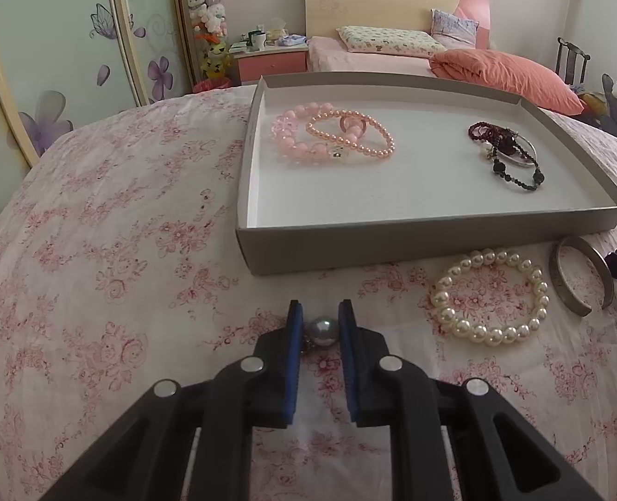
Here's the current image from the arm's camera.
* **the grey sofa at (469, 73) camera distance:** no grey sofa in this image
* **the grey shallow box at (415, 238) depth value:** 5 inches
